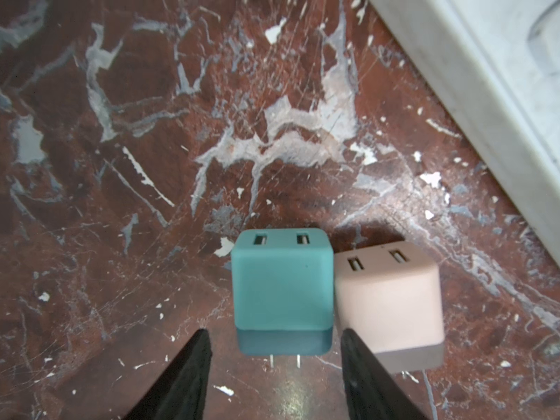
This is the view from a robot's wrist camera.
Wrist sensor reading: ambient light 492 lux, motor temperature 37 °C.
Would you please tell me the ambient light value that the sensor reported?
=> The reported ambient light was 492 lux.
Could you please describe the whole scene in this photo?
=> A teal plug-like block and a pale pink one sit side by side on a dark reddish-brown, marble-look surface, each with two slots on top. Part of a white object shows in the upper right corner, and two dark gripper fingers reach in from the bottom edge.
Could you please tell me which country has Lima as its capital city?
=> Peru
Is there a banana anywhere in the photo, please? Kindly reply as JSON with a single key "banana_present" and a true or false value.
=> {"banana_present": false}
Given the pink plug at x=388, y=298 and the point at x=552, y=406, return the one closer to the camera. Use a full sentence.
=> From the camera's viewpoint, the closer of the pink plug at x=388, y=298 and the point at x=552, y=406 is the pink plug at x=388, y=298.
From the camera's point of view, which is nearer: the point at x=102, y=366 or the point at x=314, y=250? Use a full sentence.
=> For the point at x=102, y=366 versus the point at x=314, y=250, closer to the camera is the point at x=314, y=250.
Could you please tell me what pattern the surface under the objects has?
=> Marble-like, with pale grey veins
